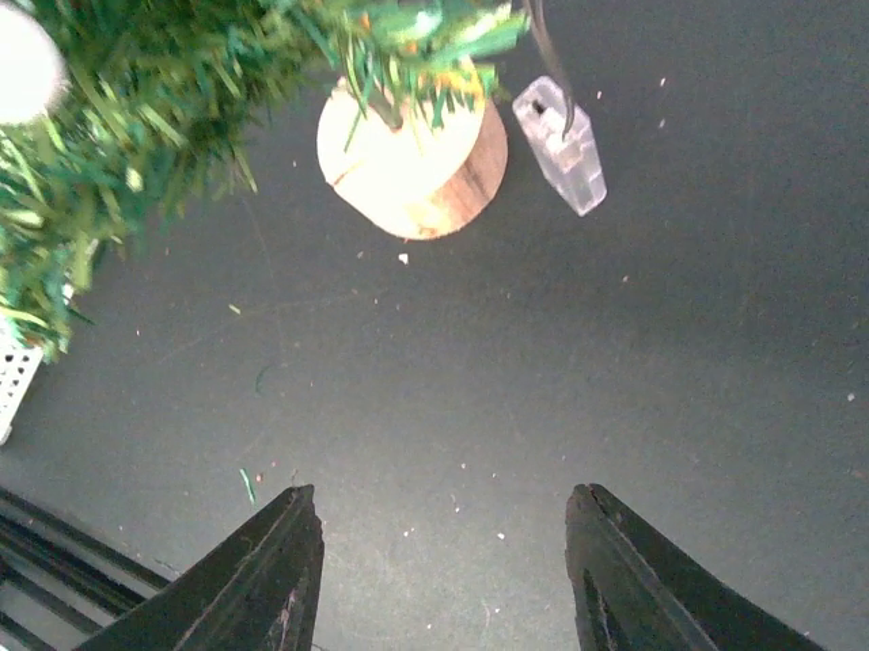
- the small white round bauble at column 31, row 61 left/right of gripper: left
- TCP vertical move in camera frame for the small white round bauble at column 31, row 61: up
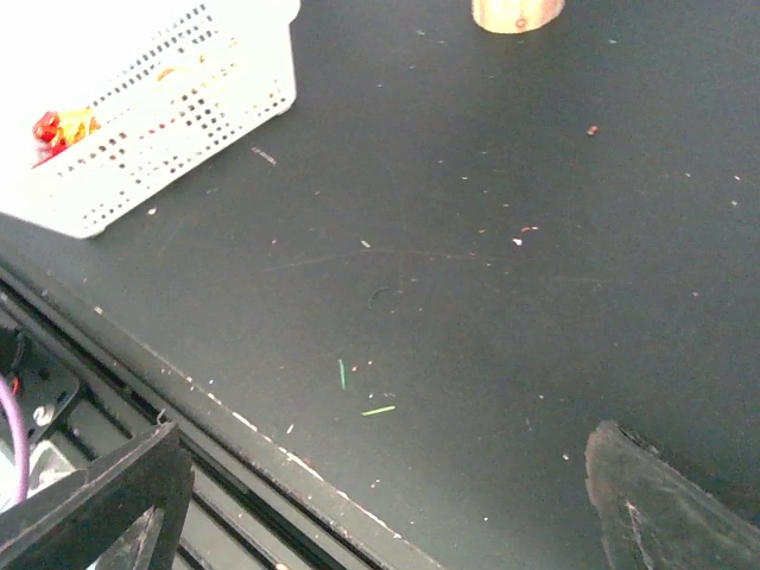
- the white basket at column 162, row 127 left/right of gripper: left
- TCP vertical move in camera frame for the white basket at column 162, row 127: up
